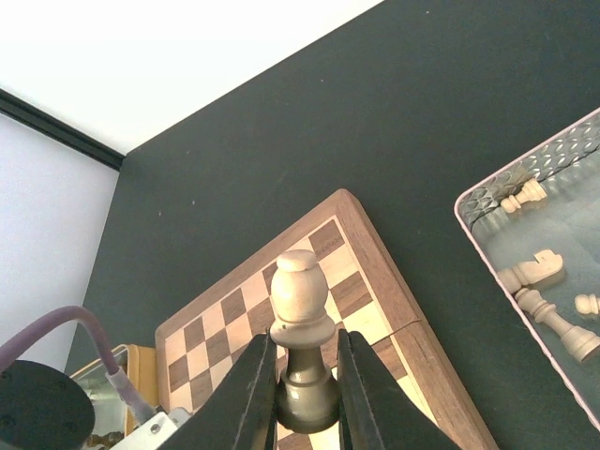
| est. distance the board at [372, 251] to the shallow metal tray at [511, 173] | 11cm |
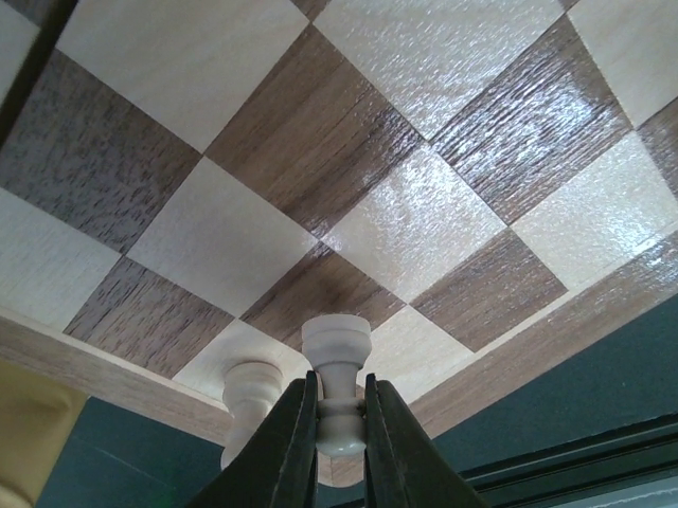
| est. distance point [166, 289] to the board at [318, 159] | 5cm |
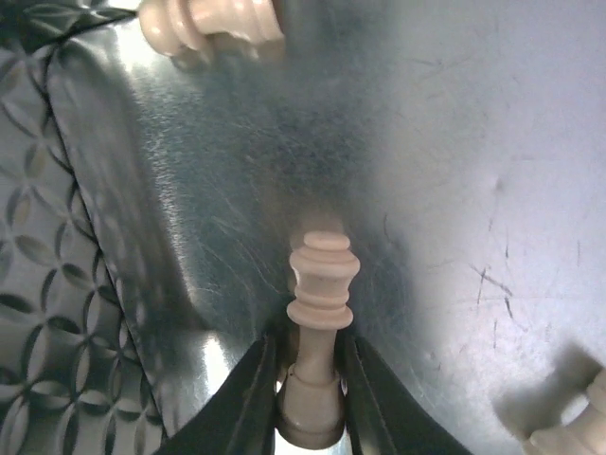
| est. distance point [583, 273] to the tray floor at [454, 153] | 5cm |
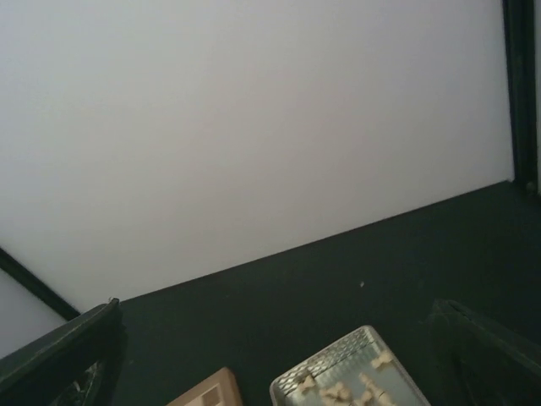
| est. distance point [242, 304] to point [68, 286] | 56cm |
